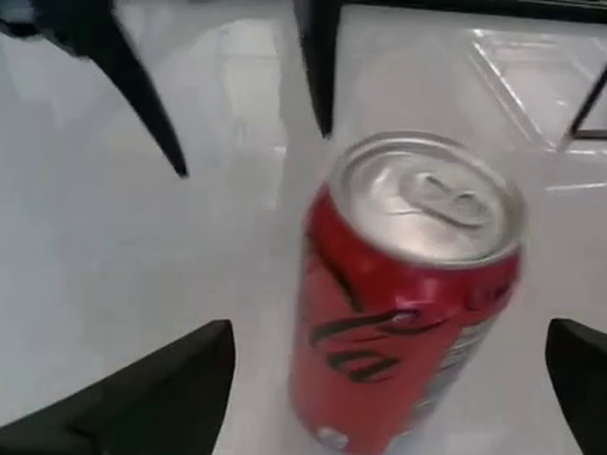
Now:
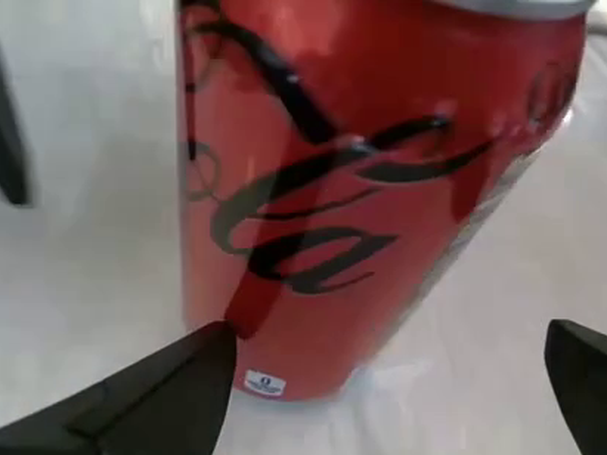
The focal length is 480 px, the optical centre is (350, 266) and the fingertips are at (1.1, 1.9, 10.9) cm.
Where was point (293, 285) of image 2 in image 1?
[349, 377]
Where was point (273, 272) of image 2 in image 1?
[338, 368]
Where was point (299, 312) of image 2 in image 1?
[353, 393]
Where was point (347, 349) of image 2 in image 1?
[385, 420]
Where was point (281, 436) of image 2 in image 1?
out of view
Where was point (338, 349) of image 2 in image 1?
[379, 420]
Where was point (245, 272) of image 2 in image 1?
[324, 364]
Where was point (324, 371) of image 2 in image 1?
[372, 433]
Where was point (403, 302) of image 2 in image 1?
[418, 395]
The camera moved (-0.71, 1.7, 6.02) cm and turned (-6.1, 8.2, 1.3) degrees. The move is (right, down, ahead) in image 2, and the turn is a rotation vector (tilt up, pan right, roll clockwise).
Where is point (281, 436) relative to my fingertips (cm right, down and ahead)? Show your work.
In image 1: out of view, so can't triangulate
Estimated depth ≈ 14.3 cm
Right of the camera = (x - centre x) · depth / focal length = (281 - 350) · 14.3 / 480 = -2.1 cm
Down from the camera = (y - centre y) · depth / focal length = (436 - 266) · 14.3 / 480 = 5.1 cm
From the fingertips = (right, down, depth) - fingertips = (-2.1, 5.1, 14.3) - (1.1, 1.9, 10.9) = (-3.2, 3.2, 3.4) cm
Between the fingers? no
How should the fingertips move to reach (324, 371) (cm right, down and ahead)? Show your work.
In image 1: (372, 433)
Lens distortion: small, but the point shifts too little to triangulate reliably
Estimated depth ≈ 12.2 cm
Right of the camera = (x - centre x) · depth / focal length = (324 - 350) · 12.2 / 480 = -0.7 cm
Down from the camera = (y - centre y) · depth / focal length = (371 - 266) · 12.2 / 480 = 2.7 cm
From the fingertips = (right, down, depth) - fingertips = (-0.7, 2.7, 12.2) - (1.1, 1.9, 10.9) = (-1.8, 0.8, 1.3) cm
Between the fingers? maybe
